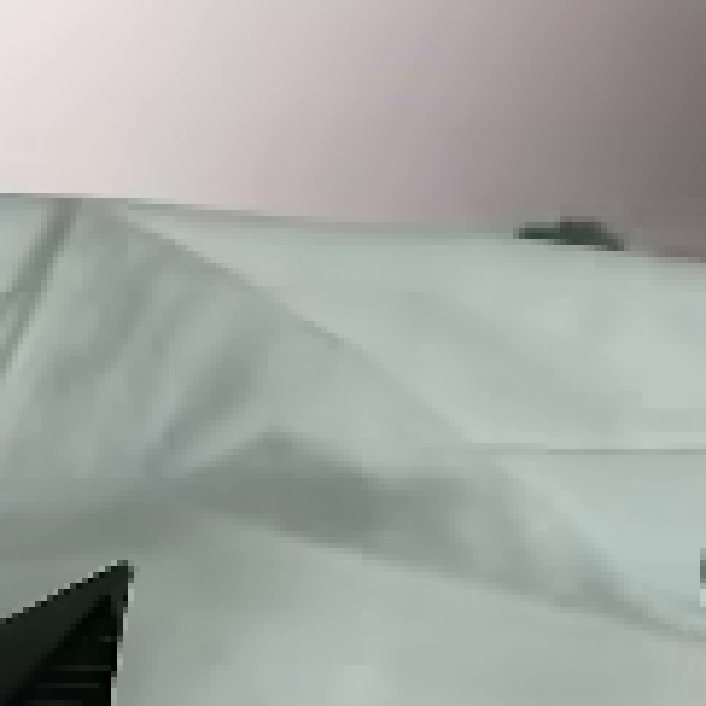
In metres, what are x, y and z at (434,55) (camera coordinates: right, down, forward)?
(0.012, -0.045, 0.215)

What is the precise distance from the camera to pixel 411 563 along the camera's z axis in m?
0.249

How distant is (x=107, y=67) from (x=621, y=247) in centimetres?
9.2

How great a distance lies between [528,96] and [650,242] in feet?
0.119

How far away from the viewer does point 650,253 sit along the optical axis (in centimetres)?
24.1

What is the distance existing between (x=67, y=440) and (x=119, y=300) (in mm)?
24

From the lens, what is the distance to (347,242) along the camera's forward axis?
22.2 centimetres

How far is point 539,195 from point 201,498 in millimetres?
74

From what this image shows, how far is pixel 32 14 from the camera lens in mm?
194

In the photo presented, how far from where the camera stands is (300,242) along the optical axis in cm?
21.9

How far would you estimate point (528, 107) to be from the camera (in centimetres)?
22.3

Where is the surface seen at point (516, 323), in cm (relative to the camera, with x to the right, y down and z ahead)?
(2.8, -0.5, 23.7)

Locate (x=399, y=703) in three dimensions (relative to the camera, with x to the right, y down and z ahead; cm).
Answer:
(0.9, 6.6, 26.0)

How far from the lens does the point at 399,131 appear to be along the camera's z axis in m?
0.217

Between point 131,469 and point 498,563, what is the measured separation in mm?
72

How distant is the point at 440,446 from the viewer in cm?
24.1

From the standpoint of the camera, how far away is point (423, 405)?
0.237 meters
